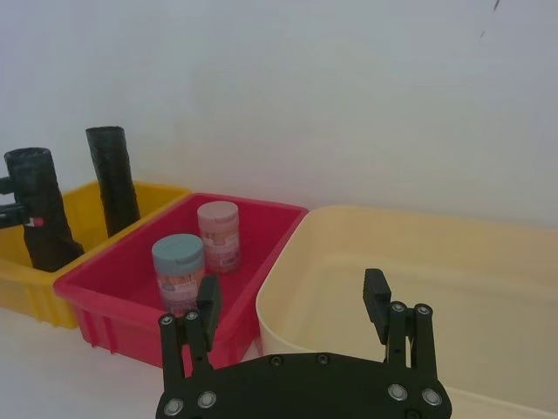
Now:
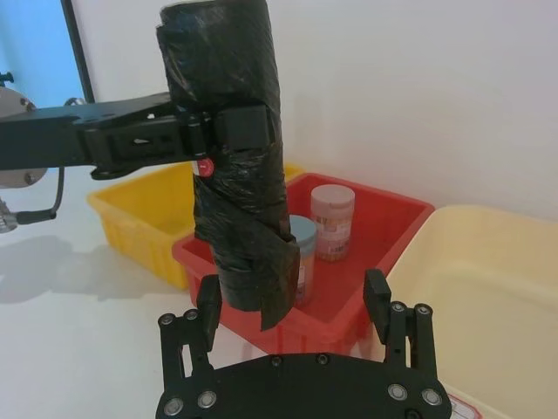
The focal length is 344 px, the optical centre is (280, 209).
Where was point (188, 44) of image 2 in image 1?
moved
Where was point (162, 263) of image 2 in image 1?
[45, 304]
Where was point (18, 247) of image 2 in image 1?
out of view
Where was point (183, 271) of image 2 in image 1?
[71, 309]
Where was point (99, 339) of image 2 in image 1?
out of view
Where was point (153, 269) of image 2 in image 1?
[36, 313]
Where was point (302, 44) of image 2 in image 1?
[172, 72]
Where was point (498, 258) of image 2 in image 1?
[361, 246]
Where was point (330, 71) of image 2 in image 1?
[203, 96]
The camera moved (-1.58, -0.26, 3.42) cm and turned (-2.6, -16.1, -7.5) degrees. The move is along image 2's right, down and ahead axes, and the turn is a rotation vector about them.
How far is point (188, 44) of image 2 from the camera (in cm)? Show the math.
In image 1: it moved, so can't triangulate
Estimated depth ≈ 13.5 cm
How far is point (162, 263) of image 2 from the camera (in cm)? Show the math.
In image 1: (45, 304)
Lens distortion: small
Corrected for the turn = (45, 304) rotated by (2.6, 16.1, 7.5) degrees = (160, 255)
Disparity in y = 255 - 263 = -8 px, too small to triangulate
Estimated depth ≈ 35.7 cm
